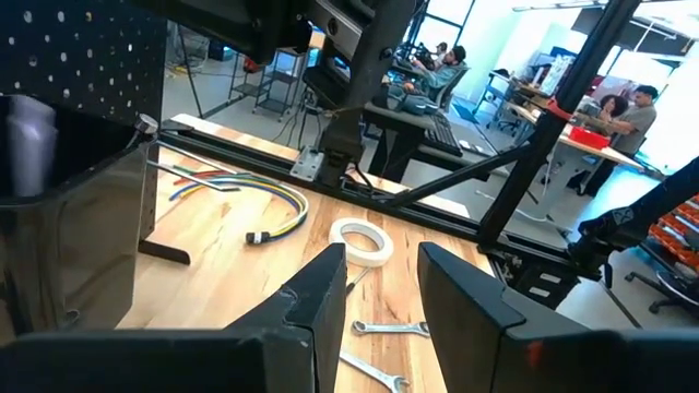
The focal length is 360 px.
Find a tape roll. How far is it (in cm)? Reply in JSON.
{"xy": [347, 225], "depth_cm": 65.0}
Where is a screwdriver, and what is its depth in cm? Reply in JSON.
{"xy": [367, 269], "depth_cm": 57.5}
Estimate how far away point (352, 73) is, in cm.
13.5
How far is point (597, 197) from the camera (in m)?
4.13
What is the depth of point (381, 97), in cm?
126.6
